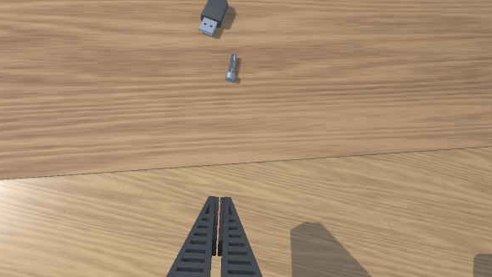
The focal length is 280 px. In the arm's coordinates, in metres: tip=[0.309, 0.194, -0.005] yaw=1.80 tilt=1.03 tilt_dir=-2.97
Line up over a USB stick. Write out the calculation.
USB stick: at (213, 14)
Spot straight below the gripper: (209, 209)
Offset right in the image ≈ -0.010 m
Offset up in the image ≈ 0.157 m
Image right, in the arm's axes = (cos(yaw), sin(yaw)) = (cos(1.80), sin(1.80)) = (-0.227, 0.974)
Image up, in the arm's axes = (-sin(yaw), cos(yaw)) = (-0.974, -0.227)
Move = offset right × image right + offset up × image up = -0.010 × (-0.227, 0.974) + 0.157 × (-0.974, -0.227) = (-0.151, -0.045) m
Target = tip + move = (0.309, 0.194) + (-0.151, -0.045) = (0.158, 0.149) m
Length of the move = √((-0.151)² + (-0.045)²) = 0.158 m
Already lined up (within 0.02 m)? 0.158 ≥ 0.02, so no
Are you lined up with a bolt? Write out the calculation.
Bolt: at (231, 68)
Spot straight below the gripper: (209, 209)
Offset right in the image ≈ 0.009 m
Offset up in the image ≈ 0.110 m
Image right, in the arm's axes = (cos(yaw), sin(yaw)) = (cos(1.80), sin(1.80)) = (-0.227, 0.974)
Image up, in the arm's axes = (-sin(yaw), cos(yaw)) = (-0.974, -0.227)
Move = offset right × image right + offset up × image up = 0.009 × (-0.227, 0.974) + 0.110 × (-0.974, -0.227) = (-0.109, -0.016) m
Target = tip + move = (0.309, 0.194) + (-0.109, -0.016) = (0.200, 0.178) m
Length of the move = √((-0.109)² + (-0.016)²) = 0.110 m
Lined up (within 0.02 m)? 0.110 ≥ 0.02, so no
